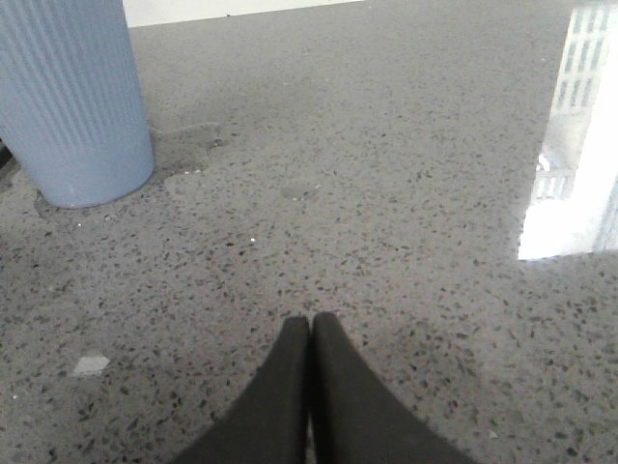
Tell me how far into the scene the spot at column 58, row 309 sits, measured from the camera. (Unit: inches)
approximately 7.2 in
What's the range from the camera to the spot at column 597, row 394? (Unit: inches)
approximately 5.4 in
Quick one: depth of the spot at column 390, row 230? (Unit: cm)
approximately 20.4 cm
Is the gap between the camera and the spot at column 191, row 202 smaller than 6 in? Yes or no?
no
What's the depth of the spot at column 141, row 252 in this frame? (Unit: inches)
approximately 8.1 in
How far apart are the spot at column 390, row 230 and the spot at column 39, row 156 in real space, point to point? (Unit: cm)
approximately 16.2 cm
